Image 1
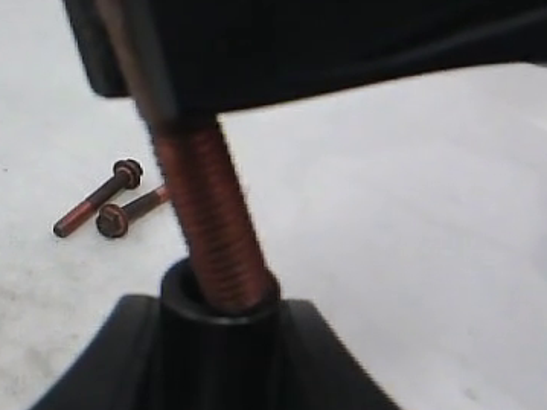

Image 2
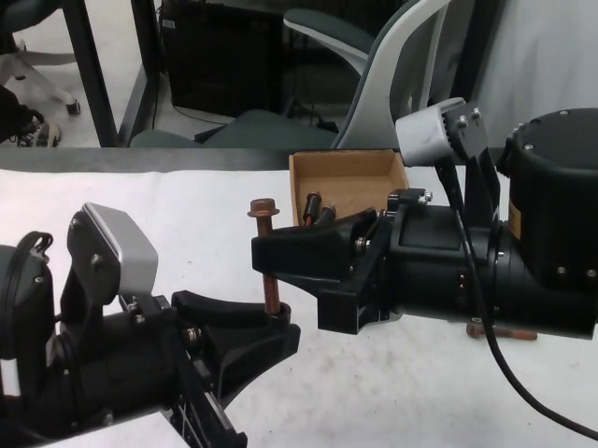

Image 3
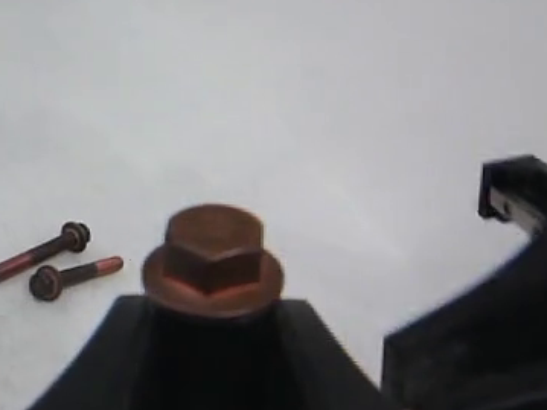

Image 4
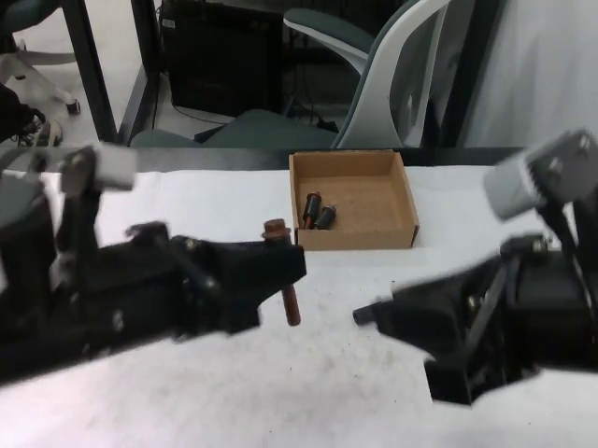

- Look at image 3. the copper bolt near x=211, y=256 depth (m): 0.099
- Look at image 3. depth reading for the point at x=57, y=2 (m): 0.636
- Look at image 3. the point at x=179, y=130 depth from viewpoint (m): 0.623
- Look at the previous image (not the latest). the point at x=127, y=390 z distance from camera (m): 0.088
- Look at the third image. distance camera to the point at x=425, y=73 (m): 0.678
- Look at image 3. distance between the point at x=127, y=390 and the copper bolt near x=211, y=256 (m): 0.021
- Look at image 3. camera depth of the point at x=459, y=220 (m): 0.698
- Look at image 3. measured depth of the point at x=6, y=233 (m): 0.424
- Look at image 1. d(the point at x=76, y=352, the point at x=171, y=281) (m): 0.269
